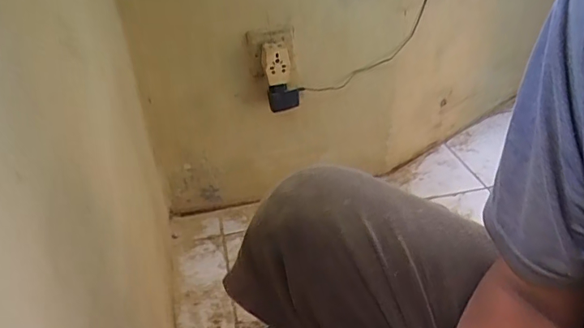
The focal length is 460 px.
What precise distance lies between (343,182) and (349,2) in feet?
2.00

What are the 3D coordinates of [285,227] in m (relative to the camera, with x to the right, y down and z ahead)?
(-0.005, 0.050, 0.363)

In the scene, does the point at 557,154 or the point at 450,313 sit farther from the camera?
the point at 450,313

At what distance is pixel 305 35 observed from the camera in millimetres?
881

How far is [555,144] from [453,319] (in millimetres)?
161

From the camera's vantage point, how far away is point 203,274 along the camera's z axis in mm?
831

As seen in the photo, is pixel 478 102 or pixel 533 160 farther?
pixel 478 102

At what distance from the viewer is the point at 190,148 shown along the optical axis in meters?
0.88

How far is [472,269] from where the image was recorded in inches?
14.55

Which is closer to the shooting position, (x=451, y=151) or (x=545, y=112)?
(x=545, y=112)

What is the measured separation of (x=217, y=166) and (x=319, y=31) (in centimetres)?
33.5

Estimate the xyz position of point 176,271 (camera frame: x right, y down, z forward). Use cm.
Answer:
(-21.3, 19.8, 84.4)

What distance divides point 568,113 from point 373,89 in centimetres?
75.7

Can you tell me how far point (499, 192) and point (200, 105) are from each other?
0.59 meters

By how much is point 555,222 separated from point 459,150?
3.308ft

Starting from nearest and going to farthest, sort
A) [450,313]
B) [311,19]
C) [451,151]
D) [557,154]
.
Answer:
[557,154]
[450,313]
[311,19]
[451,151]

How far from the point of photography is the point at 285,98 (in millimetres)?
881

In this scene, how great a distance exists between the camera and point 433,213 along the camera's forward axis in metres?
0.39

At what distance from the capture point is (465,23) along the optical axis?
113.9 centimetres

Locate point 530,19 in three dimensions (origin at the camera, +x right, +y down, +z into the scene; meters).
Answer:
(0.703, -0.428, 1.352)

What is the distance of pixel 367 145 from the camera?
1.05m

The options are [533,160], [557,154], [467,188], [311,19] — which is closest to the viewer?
[557,154]

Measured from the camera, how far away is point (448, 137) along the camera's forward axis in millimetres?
1284
